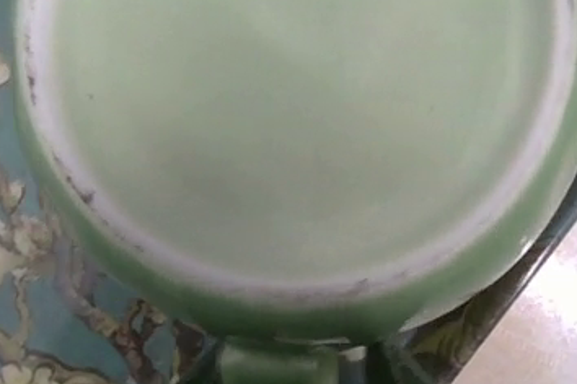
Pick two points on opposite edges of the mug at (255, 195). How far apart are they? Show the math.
Actual span ≈ 8.4 cm
Opposite edges: (46, 195), (564, 195)
Apparent span = 564 - 46 = 518 px
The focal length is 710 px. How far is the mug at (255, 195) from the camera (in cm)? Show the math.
Depth = focal length * actual span / apparent span = 710 * 8.4 / 518 = 11.5 cm
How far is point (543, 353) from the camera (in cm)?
17.4
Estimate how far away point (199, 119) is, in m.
0.11
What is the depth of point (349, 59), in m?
0.11
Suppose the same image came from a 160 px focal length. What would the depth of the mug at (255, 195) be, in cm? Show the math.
Depth = focal length * actual span / apparent span = 160 * 8.4 / 518 = 2.6 cm
